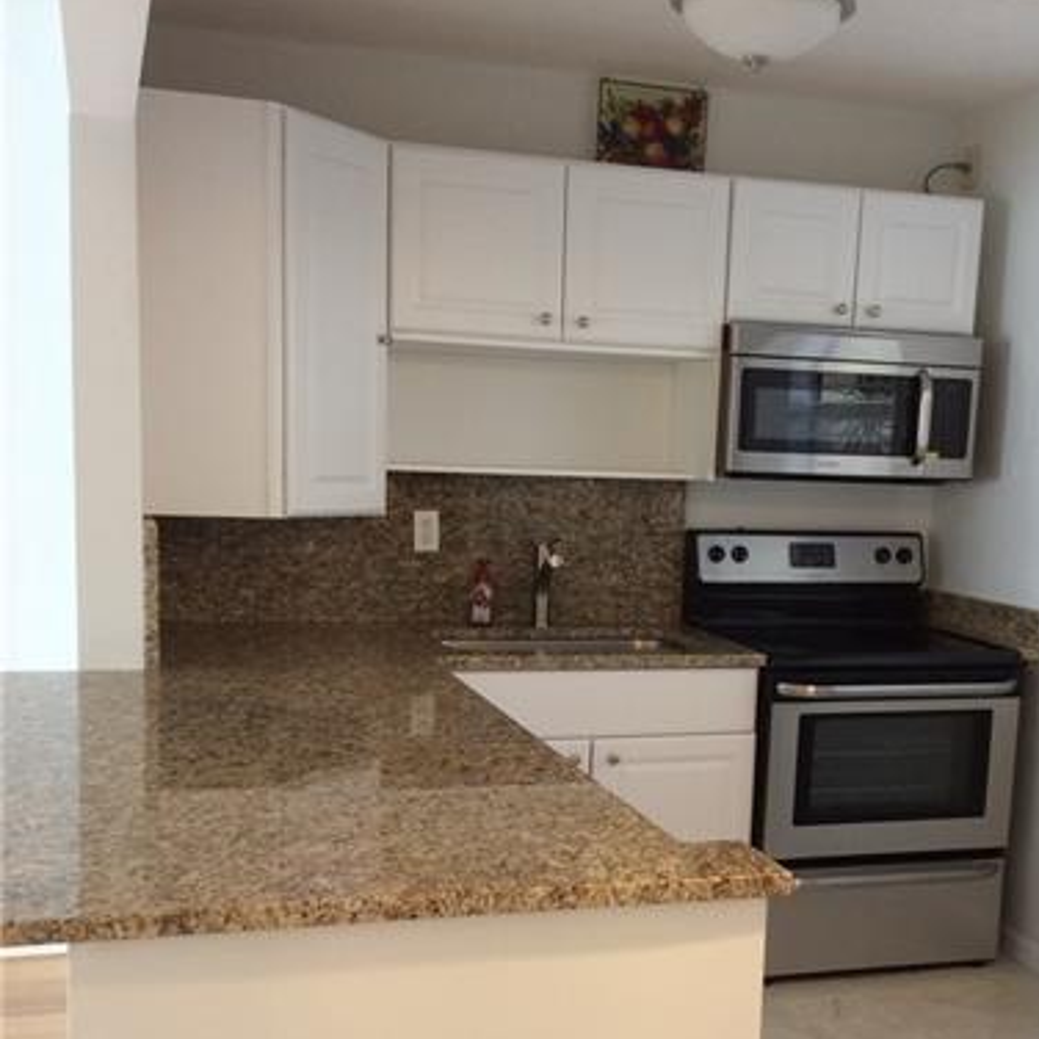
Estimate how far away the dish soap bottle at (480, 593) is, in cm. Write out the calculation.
Edge pixels: (481, 558), (481, 628)
True size ≈ 19.7 cm
Apparent size = 628 - 558 = 70 px
Focal length ≈ 1530 px
Depth = focal length * true size / apparent size = 1530 * 19.7 / 70 = 430.6 cm
